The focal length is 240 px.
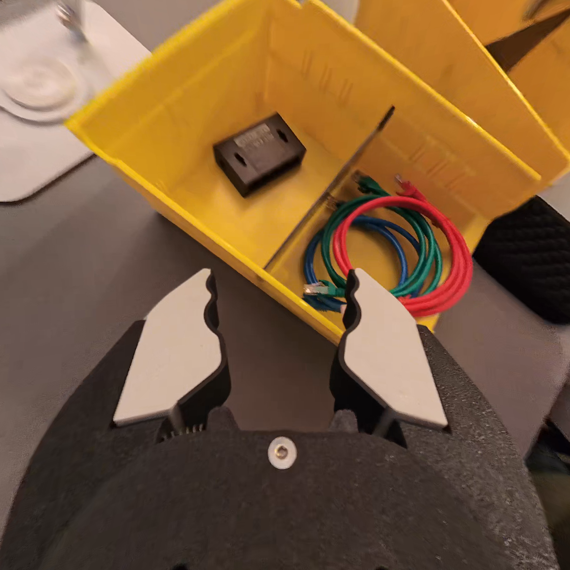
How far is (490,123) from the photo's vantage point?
21.3 centimetres

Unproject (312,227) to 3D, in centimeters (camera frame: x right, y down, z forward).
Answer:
(3.1, -6.5, 26.9)

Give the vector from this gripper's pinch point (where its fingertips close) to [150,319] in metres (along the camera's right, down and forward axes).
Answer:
(-0.049, 0.021, -0.055)

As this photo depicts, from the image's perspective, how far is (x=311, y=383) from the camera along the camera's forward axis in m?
0.24

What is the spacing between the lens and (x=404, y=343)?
0.265ft

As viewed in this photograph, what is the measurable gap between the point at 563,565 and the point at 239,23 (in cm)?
64.7

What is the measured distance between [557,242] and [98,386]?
45.7 centimetres

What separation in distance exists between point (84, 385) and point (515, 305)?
0.41m

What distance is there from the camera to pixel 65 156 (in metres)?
0.24

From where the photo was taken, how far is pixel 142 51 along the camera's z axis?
27.4 centimetres

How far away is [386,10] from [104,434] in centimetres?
38.8

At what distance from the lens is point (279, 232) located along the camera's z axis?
0.853 ft

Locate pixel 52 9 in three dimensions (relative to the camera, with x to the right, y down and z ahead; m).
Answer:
(-0.256, -0.304, 0.264)

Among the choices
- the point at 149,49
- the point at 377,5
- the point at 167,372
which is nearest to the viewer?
the point at 167,372

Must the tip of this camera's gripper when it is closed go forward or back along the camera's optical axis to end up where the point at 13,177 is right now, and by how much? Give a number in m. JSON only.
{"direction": "forward", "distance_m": 0.081}

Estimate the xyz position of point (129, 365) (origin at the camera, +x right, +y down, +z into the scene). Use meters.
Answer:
(-0.046, 0.024, 0.071)

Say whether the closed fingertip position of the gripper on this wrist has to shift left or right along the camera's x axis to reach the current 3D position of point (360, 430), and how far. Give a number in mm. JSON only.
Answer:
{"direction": "right", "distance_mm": 23}

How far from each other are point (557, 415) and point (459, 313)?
0.39m

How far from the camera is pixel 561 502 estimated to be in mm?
327

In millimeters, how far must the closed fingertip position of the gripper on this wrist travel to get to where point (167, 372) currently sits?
88

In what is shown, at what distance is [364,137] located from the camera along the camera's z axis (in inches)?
9.87

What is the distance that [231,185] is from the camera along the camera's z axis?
26.2 cm

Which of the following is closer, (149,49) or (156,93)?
(156,93)

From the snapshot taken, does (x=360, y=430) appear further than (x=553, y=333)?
No

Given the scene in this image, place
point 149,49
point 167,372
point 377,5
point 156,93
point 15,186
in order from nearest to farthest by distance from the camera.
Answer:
1. point 167,372
2. point 156,93
3. point 15,186
4. point 377,5
5. point 149,49

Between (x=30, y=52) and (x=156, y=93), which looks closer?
(x=156, y=93)

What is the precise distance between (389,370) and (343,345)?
1.5 cm
